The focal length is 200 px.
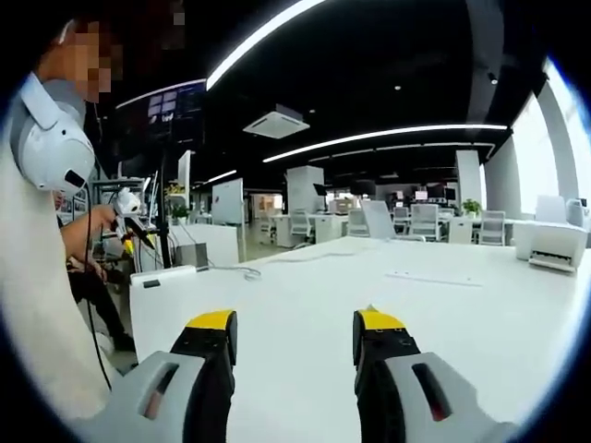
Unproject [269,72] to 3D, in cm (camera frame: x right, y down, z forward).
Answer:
(-34.1, -202.8, 199.5)

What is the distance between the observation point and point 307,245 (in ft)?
14.161

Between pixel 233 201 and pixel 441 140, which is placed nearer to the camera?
pixel 233 201

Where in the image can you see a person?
[42,277]

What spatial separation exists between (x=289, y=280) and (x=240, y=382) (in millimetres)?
354

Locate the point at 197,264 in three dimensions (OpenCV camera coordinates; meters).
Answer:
(-1.148, 0.470, 2.056)

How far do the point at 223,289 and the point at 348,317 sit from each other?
29.8 centimetres

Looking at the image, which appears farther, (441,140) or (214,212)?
(441,140)

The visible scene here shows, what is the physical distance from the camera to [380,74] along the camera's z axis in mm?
1880

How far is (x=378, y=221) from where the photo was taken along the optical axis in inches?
57.77

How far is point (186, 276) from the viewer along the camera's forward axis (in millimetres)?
503

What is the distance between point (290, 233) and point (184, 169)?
269.9 centimetres

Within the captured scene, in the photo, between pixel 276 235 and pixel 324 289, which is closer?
pixel 324 289

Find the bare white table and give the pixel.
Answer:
(462,314)

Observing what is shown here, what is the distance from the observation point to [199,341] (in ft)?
0.229

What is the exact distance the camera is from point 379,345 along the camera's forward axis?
0.228 ft

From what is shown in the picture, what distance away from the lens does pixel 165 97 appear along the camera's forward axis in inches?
25.62

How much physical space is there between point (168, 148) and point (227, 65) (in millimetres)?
1555

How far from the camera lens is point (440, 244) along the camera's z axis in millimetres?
822
